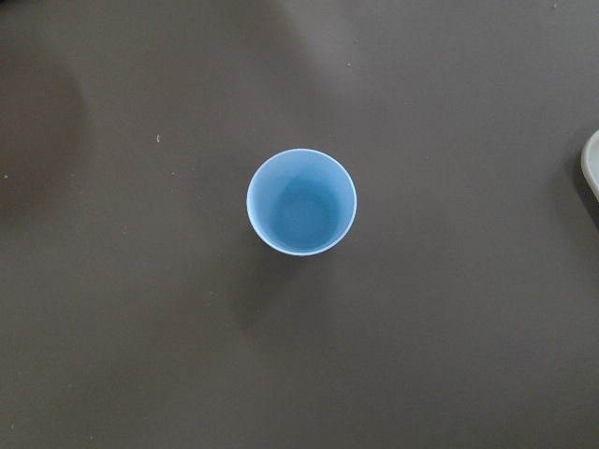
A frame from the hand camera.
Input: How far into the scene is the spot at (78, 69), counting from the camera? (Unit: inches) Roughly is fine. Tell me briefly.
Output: Close to 16 inches.
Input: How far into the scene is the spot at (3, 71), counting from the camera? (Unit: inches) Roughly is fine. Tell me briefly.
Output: 16 inches from the camera.
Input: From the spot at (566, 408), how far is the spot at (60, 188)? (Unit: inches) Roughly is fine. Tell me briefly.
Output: Around 19 inches, point to point.
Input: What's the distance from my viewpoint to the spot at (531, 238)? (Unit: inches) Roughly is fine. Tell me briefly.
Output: Its depth is about 15 inches.
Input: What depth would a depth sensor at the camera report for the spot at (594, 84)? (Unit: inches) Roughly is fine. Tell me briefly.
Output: 16 inches.
